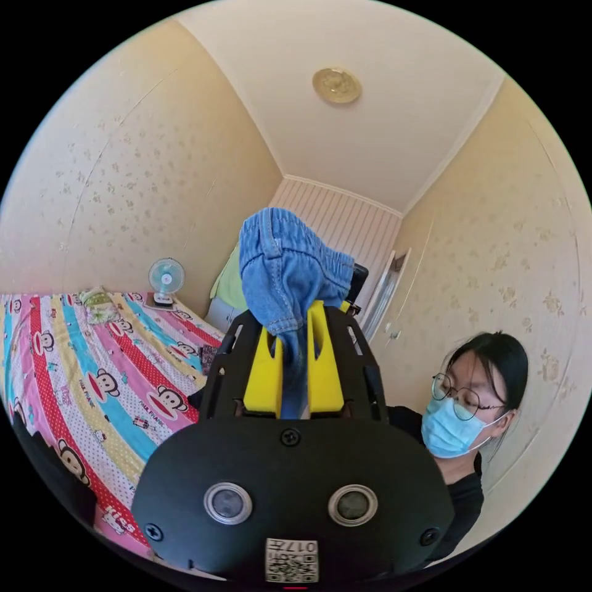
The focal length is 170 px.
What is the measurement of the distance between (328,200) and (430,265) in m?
1.97

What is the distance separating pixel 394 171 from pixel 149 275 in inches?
109.55

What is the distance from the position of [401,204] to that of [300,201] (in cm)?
153.6

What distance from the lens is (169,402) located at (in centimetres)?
62.7

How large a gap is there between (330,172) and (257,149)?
105.1 centimetres

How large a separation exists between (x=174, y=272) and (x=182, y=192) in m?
0.80

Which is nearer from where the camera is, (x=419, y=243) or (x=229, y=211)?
(x=419, y=243)

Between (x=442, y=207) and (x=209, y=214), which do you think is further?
(x=209, y=214)

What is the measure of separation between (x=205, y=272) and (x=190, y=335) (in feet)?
3.89

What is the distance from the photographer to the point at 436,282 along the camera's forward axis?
0.94m

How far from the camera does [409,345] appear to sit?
39.33 inches

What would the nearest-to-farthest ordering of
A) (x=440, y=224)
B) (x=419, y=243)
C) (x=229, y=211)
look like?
(x=440, y=224), (x=419, y=243), (x=229, y=211)

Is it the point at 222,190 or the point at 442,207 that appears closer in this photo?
the point at 442,207

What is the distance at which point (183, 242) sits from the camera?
1593 mm

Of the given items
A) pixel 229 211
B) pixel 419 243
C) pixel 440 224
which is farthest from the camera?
pixel 229 211

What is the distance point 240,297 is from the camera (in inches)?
91.91

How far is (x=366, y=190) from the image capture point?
6.854ft

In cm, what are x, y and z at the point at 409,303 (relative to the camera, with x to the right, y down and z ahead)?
(88.6, -0.1, 124.0)

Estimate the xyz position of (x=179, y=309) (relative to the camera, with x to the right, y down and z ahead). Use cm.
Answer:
(-121.4, 6.1, 149.2)

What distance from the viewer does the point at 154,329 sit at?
1.04m

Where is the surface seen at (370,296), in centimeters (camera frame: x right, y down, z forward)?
(100.0, -9.0, 235.1)

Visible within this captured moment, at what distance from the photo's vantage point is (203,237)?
182.3 centimetres

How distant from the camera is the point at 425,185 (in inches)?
55.99
